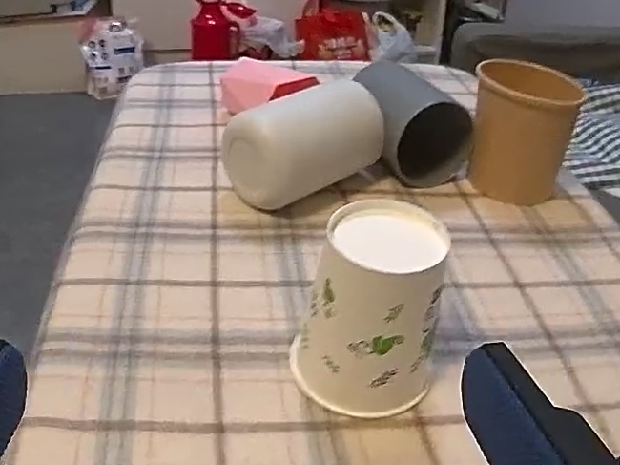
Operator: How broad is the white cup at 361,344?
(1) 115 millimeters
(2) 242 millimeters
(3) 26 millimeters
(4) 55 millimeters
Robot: (4)
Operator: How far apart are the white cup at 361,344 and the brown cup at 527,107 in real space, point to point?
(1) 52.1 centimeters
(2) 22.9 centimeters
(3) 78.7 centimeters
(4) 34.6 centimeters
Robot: (2)
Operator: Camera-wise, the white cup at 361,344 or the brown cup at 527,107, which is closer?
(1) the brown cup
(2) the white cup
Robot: (2)
